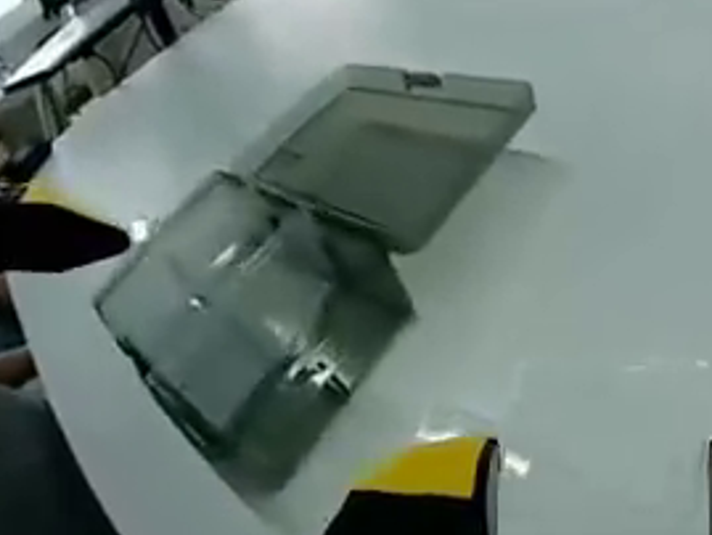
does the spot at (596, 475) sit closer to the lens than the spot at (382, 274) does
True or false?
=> True.
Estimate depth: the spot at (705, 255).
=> Roughly 8.3 in.
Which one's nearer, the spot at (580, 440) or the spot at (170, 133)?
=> The spot at (580, 440) is closer to the camera.
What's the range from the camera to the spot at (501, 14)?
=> Somewhere near 18.4 in.
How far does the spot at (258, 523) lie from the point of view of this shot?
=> Approximately 8.9 in.
